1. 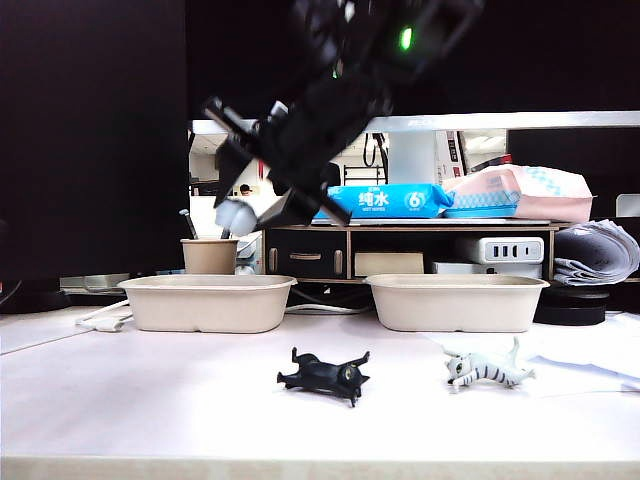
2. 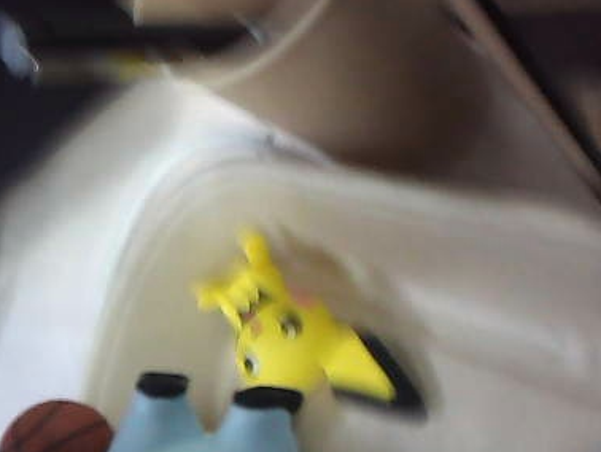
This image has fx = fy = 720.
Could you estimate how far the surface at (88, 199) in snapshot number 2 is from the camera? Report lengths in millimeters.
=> around 350 millimeters
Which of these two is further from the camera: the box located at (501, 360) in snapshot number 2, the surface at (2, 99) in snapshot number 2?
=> the surface at (2, 99) in snapshot number 2
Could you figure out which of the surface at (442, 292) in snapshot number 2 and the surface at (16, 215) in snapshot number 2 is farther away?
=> the surface at (16, 215) in snapshot number 2
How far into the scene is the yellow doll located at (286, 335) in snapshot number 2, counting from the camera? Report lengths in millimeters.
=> around 220 millimeters
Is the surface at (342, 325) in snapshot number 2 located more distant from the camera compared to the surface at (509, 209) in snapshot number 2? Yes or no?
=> yes
